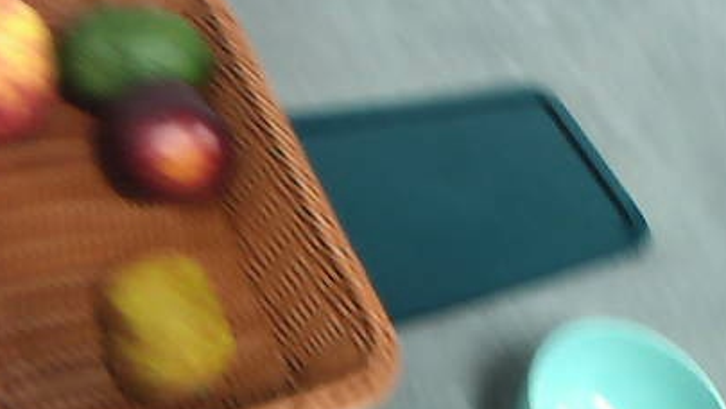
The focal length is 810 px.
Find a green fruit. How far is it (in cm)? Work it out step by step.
Location: (115, 51)
Edge pixels: (62, 61), (203, 38)
Span in the image = sqrt((203 - 62)^2 + (61 - 38)^2) = 143 px
Physical span ≈ 7.4 cm
Depth = focal length * physical span / span in the image = 810 * 7.4 / 143 = 41.9 cm
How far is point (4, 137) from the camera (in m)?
0.409
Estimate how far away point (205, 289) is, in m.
0.371
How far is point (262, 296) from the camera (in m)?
0.433
